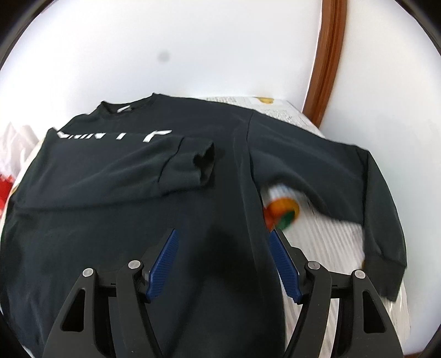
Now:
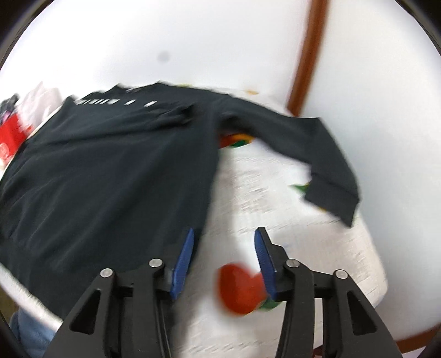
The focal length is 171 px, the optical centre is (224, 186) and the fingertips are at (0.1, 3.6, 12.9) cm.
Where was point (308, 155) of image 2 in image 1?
[362, 218]
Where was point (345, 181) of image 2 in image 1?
[396, 249]
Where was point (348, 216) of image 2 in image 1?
[394, 292]
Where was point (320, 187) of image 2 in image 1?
[374, 265]
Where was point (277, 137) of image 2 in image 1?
[326, 191]
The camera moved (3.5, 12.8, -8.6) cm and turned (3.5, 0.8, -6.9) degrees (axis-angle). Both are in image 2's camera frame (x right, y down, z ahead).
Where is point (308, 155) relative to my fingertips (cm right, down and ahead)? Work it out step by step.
In image 1: (362, 218)
Lens distortion: too large to triangulate
Estimated depth ≈ 29.4 cm
Right of the camera ≈ 15.9 cm
Down from the camera ≈ -6.0 cm
From the fingertips = (right, down, depth) − fingertips = (15.9, -6.0, 29.4) − (0.1, 3.6, 12.9) = (15.8, -9.6, 16.5) cm
Would closing now pinch that exact spot? no
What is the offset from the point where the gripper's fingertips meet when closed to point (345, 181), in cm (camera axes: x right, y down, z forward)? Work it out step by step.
In image 1: (396, 249)
Lens distortion: too large to triangulate
Estimated depth ≈ 23.3 cm
Right of the camera ≈ 20.1 cm
Down from the camera ≈ -0.9 cm
From the fingertips = (right, down, depth) − fingertips = (20.1, -0.9, 23.3) − (0.1, 3.6, 12.9) = (20.0, -4.5, 10.4) cm
Would closing now pinch that exact spot? no
